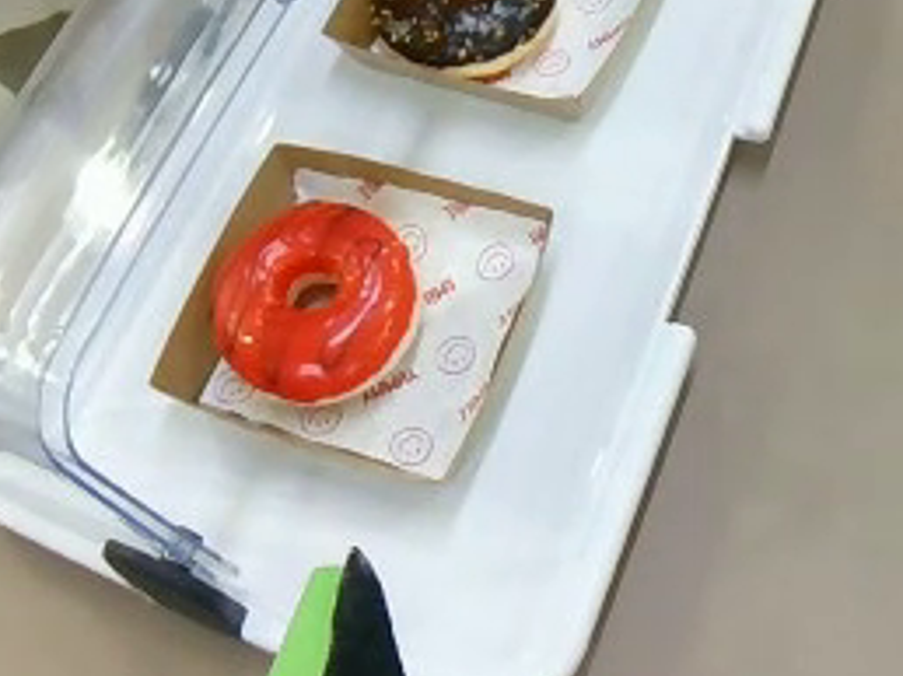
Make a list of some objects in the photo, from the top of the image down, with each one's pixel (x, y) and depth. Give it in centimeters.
- red frosted donut: [316, 302], 53.3 cm
- brown cardboard box: [187, 359], 52.6 cm

